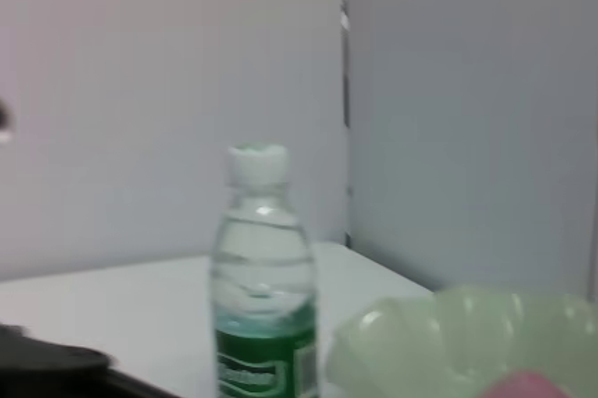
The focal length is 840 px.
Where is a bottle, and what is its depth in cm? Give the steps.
Location: (263, 263)
Endpoints: (213, 310), (316, 304)
Size in the image = sqrt((316 - 213)^2 + (310 - 304)^2) = 103 px
True size ≈ 5.6 cm
Distance = focal length * true size / size in the image = 840 * 5.6 / 103 = 45.7 cm
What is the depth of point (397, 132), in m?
0.832
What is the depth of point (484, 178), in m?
0.708
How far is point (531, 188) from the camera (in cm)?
65.2
